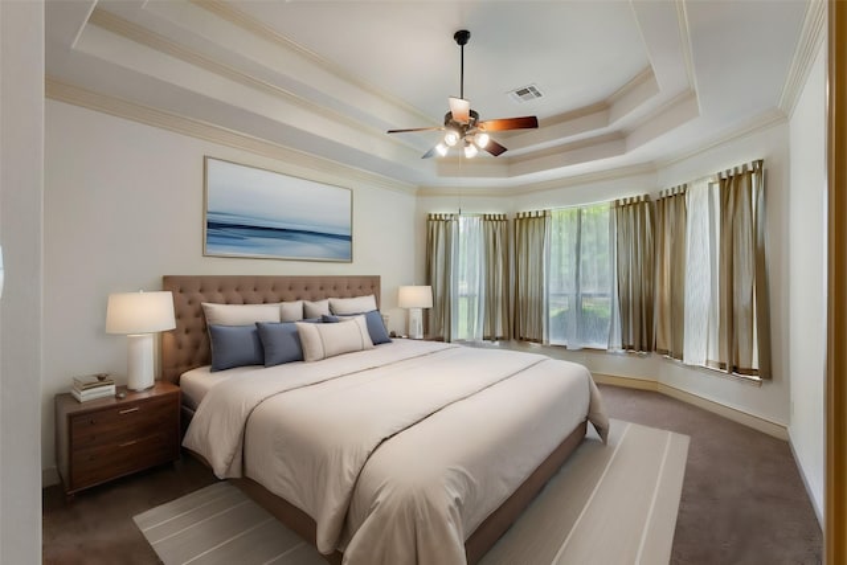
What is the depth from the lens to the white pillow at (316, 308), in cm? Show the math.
Opposite edges: (303, 309), (330, 309)
Real size across the view ≈ 27.1 cm
Size in pixels = 330 - 303 = 27 px
Focal length ≈ 380 px
Depth = focal length · real size / size in pixels = 380 · 27.1 / 27 = 381.4 cm
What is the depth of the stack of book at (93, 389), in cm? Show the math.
Opposite edges: (70, 391), (115, 382)
Real size across the view ≈ 29.5 cm
Size in pixels = √((115 - 70)² + (391 - 382)²) = 46 px
Depth = focal length · real size / size in pixels = 380 · 29.5 / 46 = 243.7 cm
